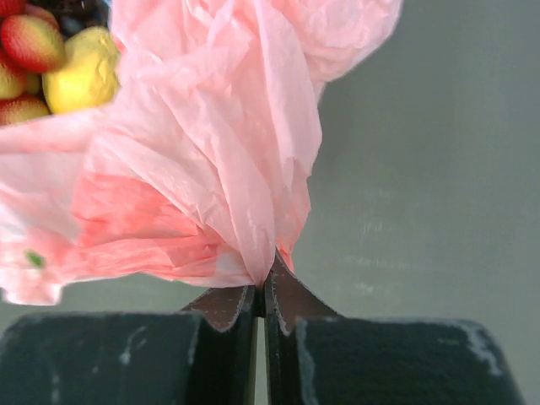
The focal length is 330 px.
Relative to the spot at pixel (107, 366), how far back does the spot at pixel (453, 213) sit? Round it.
27 cm.
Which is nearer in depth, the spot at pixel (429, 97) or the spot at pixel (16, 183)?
The spot at pixel (16, 183).
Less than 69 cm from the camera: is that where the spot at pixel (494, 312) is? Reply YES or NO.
YES.
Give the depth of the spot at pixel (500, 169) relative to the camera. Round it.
29 cm.
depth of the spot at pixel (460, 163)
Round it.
30 cm.
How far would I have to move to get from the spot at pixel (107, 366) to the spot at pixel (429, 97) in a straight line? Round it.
33 cm.
